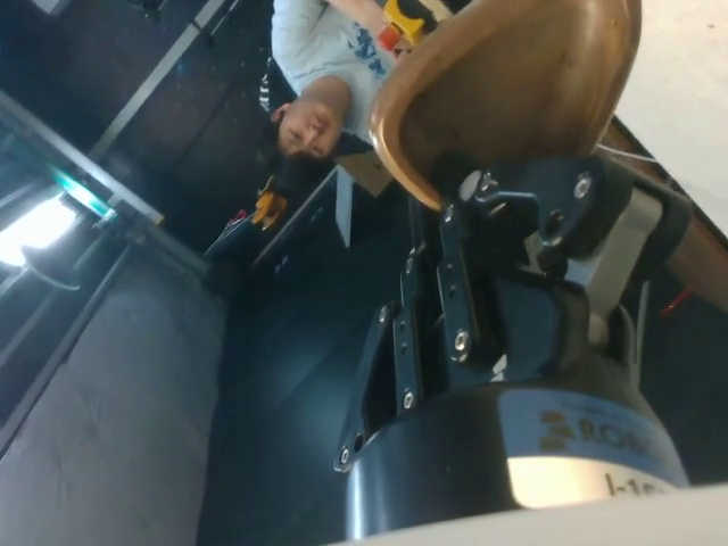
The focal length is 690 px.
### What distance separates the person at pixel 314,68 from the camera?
188 centimeters

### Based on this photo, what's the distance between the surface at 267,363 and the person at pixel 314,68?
198 centimeters

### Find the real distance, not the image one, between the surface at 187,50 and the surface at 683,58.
429 centimeters

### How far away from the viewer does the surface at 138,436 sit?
306 centimeters

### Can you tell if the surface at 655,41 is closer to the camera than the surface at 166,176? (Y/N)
Y

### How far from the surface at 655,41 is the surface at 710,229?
59 centimeters

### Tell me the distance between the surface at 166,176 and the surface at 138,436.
211 centimeters

